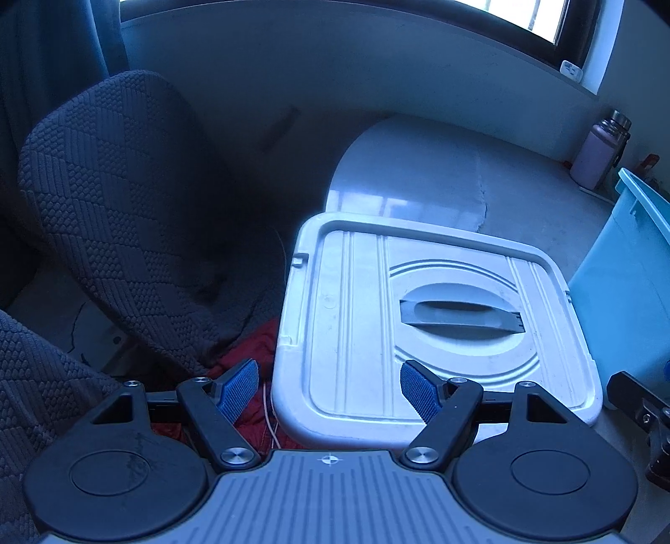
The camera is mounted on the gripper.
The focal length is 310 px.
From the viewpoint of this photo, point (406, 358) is 218 mm away.
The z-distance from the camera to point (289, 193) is 771 mm.
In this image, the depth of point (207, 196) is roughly 606 mm.
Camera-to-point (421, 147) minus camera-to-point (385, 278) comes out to 218 mm.
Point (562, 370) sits 225 mm from the camera.
